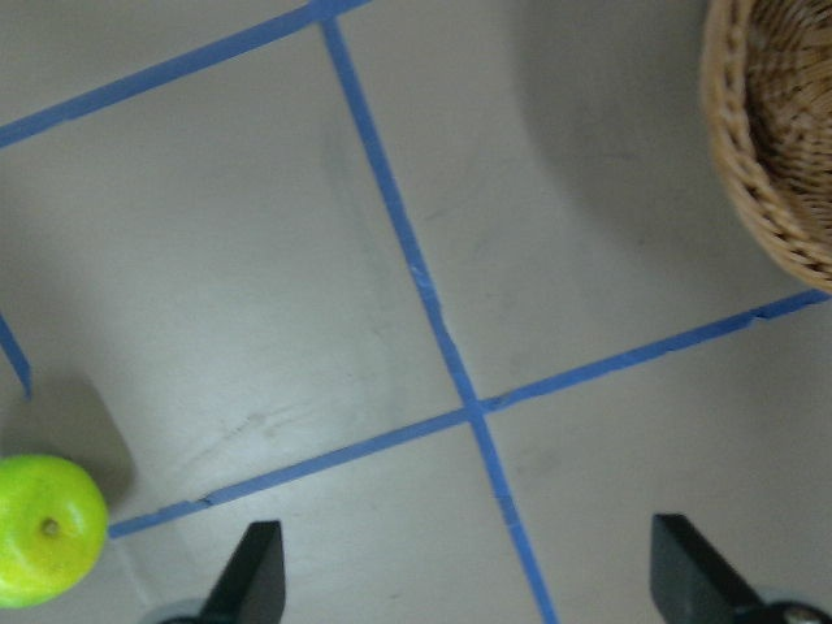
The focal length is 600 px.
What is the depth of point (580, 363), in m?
0.361
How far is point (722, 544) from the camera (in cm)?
39.7
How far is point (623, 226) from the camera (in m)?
0.340
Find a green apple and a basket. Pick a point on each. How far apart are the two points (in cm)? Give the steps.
Green apple: pixel (53, 510), depth ≈ 32.9 cm
Basket: pixel (767, 59), depth ≈ 30.5 cm
Offset in the image plane ≈ 44.5 cm
Depth offset = 32.9 − 30.5 = 2.4 cm
Distance = √(offset in the image plane² + depth offset²) = √(44.5² + 2.4²) = 44.6 cm
